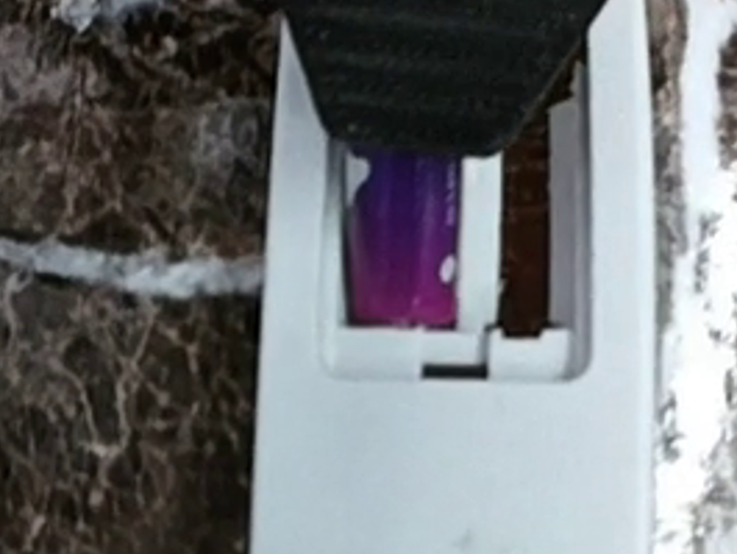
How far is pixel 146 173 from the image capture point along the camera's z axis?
0.107 meters

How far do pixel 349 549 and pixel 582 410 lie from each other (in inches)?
0.92

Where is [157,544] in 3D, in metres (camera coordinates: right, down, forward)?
(-0.023, 0.028, 0.098)

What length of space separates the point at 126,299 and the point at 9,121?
0.089 ft

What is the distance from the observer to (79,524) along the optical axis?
9.8 centimetres

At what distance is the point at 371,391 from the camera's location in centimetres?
8.2

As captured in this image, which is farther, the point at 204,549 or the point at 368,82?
the point at 204,549

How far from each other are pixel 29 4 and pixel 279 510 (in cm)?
7.2

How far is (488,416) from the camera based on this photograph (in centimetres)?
8.0

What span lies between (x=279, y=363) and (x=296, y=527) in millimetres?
14

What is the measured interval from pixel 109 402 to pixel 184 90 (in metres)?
0.037

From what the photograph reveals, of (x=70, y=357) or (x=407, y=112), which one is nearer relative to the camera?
(x=407, y=112)

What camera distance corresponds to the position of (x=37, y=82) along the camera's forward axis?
109 mm

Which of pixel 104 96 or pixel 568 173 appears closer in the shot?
pixel 568 173

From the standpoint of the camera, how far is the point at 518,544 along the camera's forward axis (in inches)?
3.04

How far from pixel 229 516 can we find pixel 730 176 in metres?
0.071

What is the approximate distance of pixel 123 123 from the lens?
0.356 feet

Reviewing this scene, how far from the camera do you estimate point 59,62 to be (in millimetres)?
110

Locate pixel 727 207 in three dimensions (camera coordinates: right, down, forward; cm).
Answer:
(4.3, -0.9, 10.9)

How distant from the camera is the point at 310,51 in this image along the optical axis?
71 mm

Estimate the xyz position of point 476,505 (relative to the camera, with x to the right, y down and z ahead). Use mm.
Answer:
(9, 19, 78)
